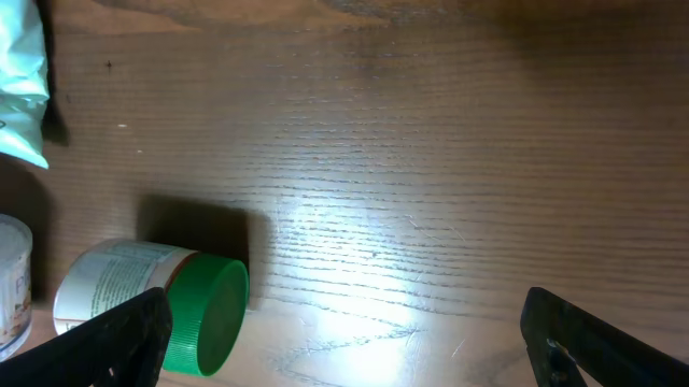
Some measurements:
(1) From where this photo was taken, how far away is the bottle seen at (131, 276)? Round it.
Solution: Roughly 18 cm.
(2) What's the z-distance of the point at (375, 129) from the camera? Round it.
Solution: Roughly 19 cm.
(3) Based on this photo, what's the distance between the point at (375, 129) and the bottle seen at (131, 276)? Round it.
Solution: Around 15 cm, point to point.
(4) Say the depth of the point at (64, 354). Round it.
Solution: About 7 cm.
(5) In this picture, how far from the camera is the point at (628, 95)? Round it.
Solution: The point at (628, 95) sits about 17 cm away.
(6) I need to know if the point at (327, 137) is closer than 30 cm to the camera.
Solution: Yes
